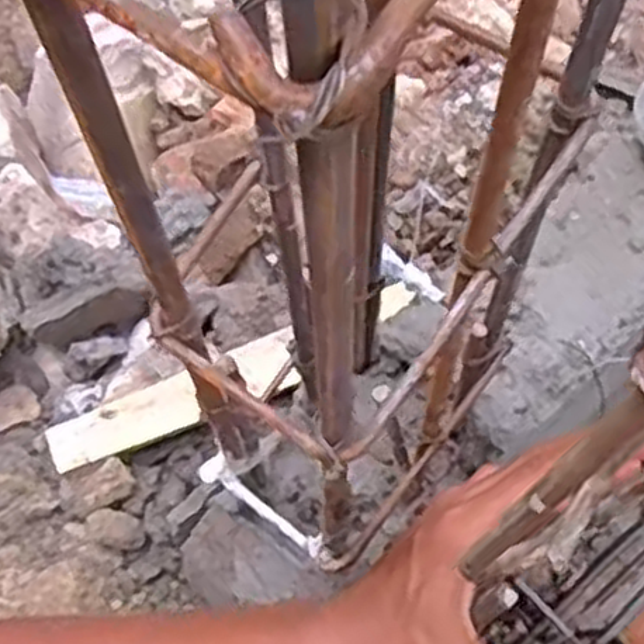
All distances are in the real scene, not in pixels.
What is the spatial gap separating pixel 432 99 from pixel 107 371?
37.1 centimetres

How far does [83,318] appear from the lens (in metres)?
0.80

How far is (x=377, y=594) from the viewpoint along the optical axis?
1.354 ft

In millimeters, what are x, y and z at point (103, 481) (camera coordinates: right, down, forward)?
(-162, 118, 724)

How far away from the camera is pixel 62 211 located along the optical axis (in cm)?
87.0

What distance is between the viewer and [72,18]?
0.19 meters

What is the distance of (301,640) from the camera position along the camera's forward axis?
415 millimetres

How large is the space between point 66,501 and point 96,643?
327mm

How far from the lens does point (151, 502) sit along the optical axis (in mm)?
741

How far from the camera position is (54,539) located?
717 mm

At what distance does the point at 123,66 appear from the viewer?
91.0 cm

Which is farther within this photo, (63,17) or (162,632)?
(162,632)

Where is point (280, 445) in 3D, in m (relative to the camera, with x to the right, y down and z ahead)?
(-0.025, 0.075, 0.599)

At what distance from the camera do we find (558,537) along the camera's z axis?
1.258ft

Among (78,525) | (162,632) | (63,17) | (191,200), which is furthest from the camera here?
(191,200)

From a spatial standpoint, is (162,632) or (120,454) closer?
(162,632)

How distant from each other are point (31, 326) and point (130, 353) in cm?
8.6

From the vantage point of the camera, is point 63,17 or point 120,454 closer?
point 63,17

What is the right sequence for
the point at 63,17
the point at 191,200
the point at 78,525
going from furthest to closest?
the point at 191,200 > the point at 78,525 > the point at 63,17

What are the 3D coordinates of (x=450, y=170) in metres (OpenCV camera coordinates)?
(0.110, -0.129, 0.830)

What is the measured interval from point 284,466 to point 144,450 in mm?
201

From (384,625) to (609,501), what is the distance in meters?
0.10

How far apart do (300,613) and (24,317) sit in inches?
18.45
